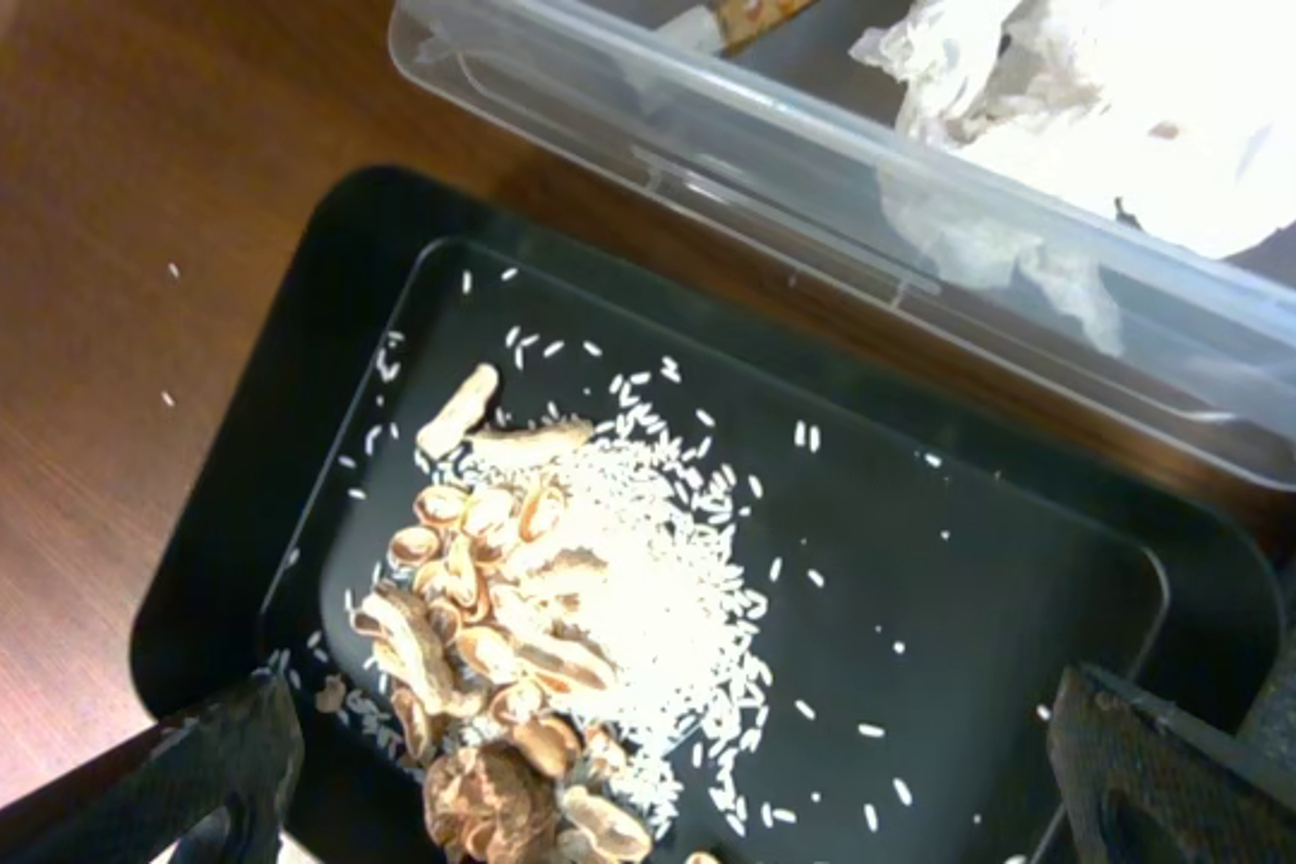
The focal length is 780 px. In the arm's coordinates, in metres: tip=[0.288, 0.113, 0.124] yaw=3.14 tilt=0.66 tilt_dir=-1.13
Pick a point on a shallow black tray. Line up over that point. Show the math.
Shallow black tray: pixel (1076, 567)
Spot straight below the gripper: (824, 614)
Error right in the picture: about 0.065 m
Error up in the picture: about 0.014 m
Picture right, in the arm's axes = (cos(yaw), sin(yaw)) = (cos(3.14), sin(3.14)) = (-1.000, 0.002)
Picture up, in the arm's axes = (-sin(yaw), cos(yaw)) = (-0.002, -1.000)
Move = error right * picture right + error up * picture up = 0.065 * (-1.000, 0.002) + 0.014 * (-0.002, -1.000) = (-0.065, -0.014) m
Goal = tip + move = (0.288, 0.113) + (-0.065, -0.014) = (0.223, 0.099) m
Distance to move = sqrt((-0.065)^2 + (-0.014)^2) = 0.066 m
Lined up before moving (within 0.02 m)? 0.066 >= 0.02, so no
